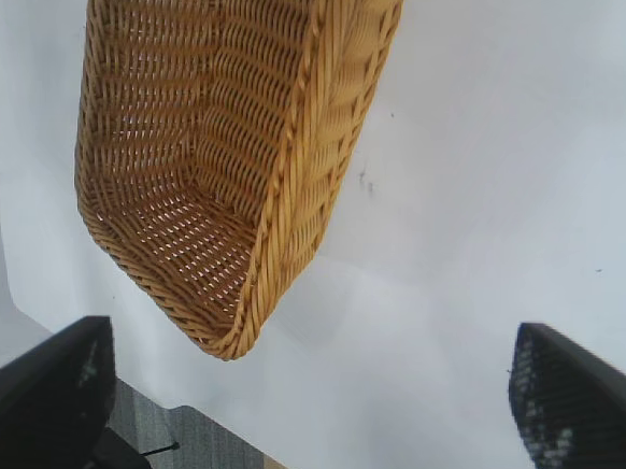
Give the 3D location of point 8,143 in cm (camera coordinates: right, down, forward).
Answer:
(-33.9, -10.1, 61.6)

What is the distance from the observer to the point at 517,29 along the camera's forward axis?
0.823 feet

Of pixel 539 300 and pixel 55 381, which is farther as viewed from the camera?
pixel 539 300

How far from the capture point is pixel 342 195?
330 millimetres

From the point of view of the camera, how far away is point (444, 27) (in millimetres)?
273

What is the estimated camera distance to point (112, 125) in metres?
0.350

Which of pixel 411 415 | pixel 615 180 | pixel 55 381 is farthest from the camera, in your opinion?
pixel 411 415

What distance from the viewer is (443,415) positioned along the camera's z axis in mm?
315

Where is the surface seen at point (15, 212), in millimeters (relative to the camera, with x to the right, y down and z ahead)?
(-341, -26, 638)

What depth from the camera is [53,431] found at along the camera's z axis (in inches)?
3.82

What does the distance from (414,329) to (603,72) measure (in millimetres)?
162

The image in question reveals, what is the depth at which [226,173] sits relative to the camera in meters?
0.388

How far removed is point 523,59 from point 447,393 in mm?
179

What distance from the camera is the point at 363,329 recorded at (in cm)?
34.1

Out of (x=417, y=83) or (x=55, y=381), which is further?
(x=417, y=83)

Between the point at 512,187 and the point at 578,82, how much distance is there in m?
0.054

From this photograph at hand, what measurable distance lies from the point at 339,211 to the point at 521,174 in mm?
111
